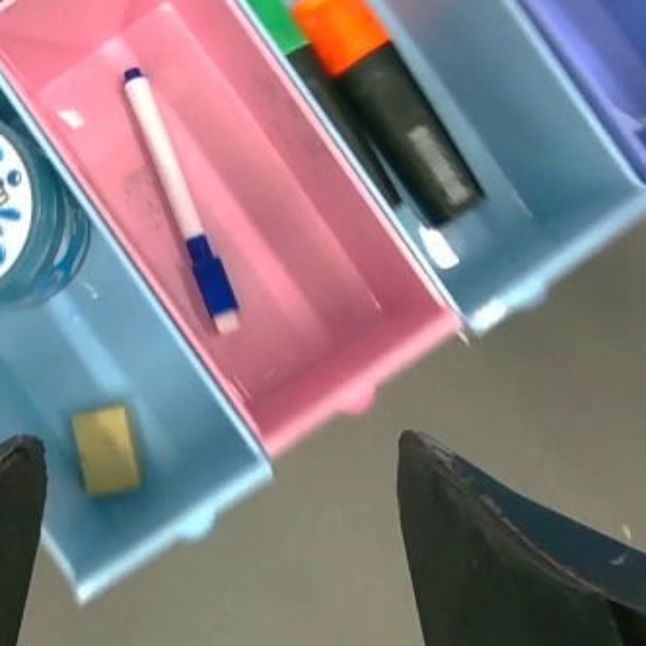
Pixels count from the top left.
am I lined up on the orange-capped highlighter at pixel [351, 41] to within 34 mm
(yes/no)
no
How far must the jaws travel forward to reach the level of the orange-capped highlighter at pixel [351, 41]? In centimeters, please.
That'd be 20.1 cm.
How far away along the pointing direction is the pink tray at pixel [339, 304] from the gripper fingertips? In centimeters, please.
Estimated 13.4 cm.
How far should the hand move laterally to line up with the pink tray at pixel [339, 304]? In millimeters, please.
About 49 mm to the right.
